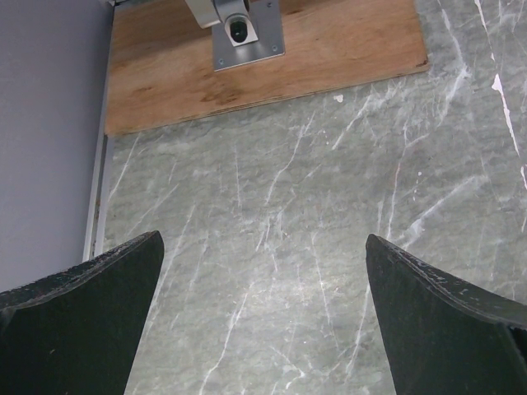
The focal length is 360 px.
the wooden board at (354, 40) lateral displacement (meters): right: 0.100
